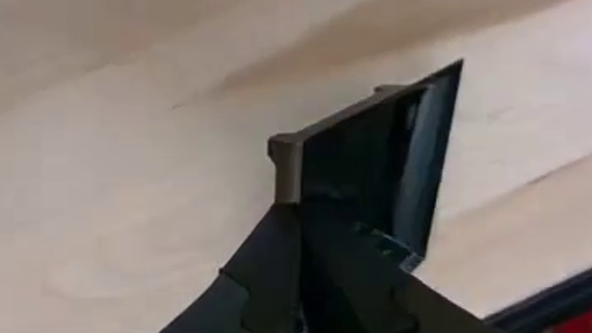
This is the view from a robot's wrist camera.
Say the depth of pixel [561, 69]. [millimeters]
150 millimeters
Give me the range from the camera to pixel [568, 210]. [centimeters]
17.9 centimeters
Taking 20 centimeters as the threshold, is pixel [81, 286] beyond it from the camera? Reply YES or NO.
NO
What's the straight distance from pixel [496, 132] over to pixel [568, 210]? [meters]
0.047 meters
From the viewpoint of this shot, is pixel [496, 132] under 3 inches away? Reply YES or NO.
NO
